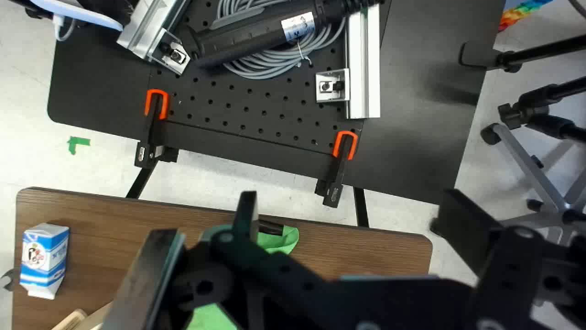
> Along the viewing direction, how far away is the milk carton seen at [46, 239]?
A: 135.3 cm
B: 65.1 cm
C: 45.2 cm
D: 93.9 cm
C
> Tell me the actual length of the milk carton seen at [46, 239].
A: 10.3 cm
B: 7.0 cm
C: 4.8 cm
A
